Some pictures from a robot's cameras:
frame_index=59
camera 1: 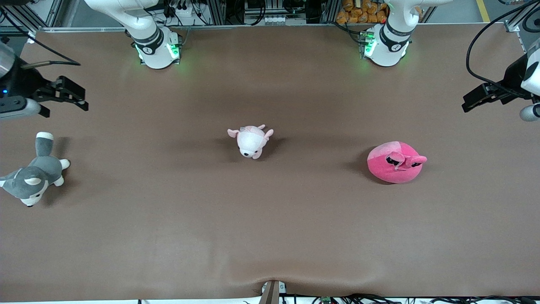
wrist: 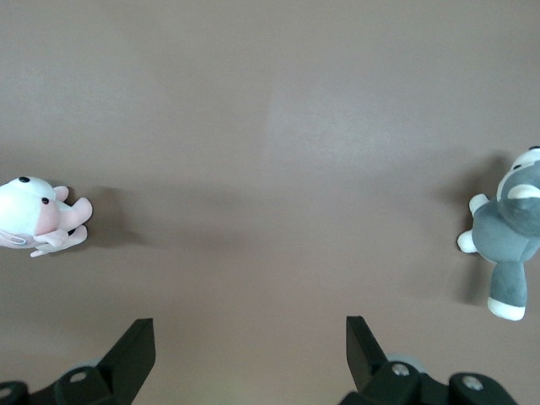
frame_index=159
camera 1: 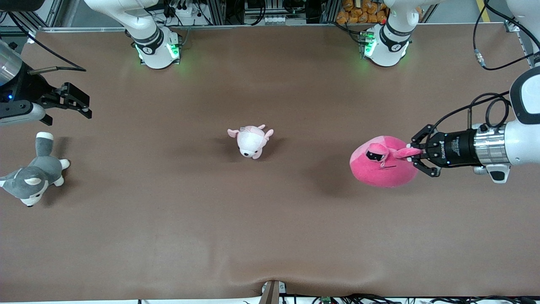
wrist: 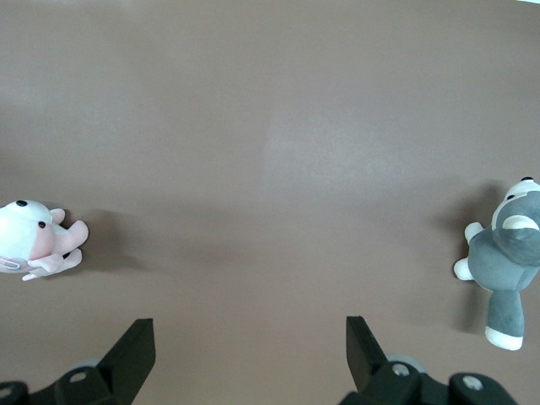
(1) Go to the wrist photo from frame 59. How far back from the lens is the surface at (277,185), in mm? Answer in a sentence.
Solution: The distance from the camera to the surface at (277,185) is 619 millimeters.
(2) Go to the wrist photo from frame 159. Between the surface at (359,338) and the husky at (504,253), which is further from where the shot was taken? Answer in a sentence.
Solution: Between the husky at (504,253) and the surface at (359,338), the object deeper in the scene is the husky at (504,253).
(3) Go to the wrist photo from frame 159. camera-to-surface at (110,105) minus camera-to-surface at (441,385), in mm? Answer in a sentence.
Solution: How much farther the surface at (110,105) is than the surface at (441,385) from the camera: 508 millimeters.
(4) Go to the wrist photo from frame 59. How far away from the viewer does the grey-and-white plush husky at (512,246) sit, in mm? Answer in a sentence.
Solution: Looking through the camera, the grey-and-white plush husky at (512,246) is about 528 millimeters away.
